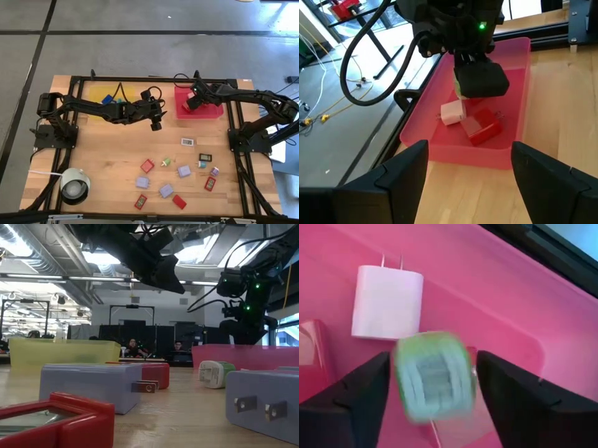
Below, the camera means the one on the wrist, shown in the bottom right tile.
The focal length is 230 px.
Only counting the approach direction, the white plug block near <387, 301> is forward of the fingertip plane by 0.04 m.
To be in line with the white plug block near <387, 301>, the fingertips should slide 0.03 m left.
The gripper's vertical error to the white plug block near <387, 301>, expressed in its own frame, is 0.02 m up.
